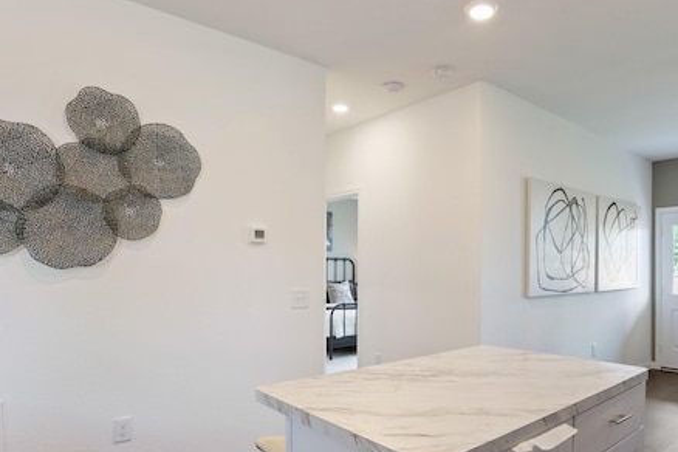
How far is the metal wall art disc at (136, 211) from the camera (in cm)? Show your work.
Edge pixels: (104, 211), (162, 211)
True span ~ 30.1 cm
Apparent span = 162 - 104 = 58 px
Focal length ~ 480 px
Distance from the camera = focal length * true span / apparent span = 480 * 30.1 / 58 = 249.1 cm
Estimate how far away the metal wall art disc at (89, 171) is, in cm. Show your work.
Edge pixels: (60, 160), (128, 184)
True span ~ 35.4 cm
Apparent span = sqrt((128 - 60)**2 + (184 - 160)**2) = 72 px
Distance from the camera = focal length * true span / apparent span = 480 * 35.4 / 72 = 236.0 cm
